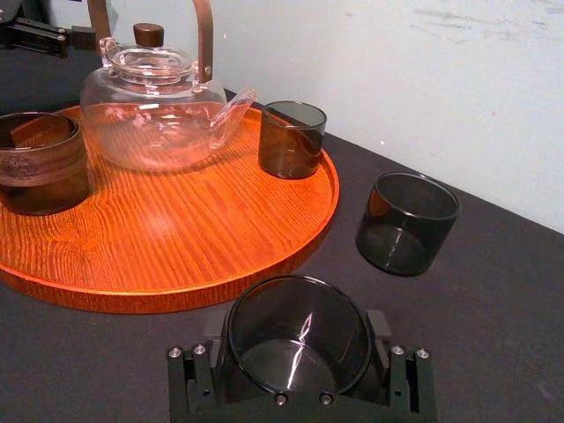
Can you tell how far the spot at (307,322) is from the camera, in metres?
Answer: I'd say 0.191 m.
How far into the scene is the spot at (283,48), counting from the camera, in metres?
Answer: Approximately 0.483 m.
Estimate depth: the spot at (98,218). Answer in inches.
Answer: Somewhere near 11.0 in.
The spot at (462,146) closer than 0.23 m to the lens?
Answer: No.
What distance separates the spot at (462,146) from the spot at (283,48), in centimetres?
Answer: Estimated: 27.3 cm.
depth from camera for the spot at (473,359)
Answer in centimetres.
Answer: The depth is 22.2 cm.
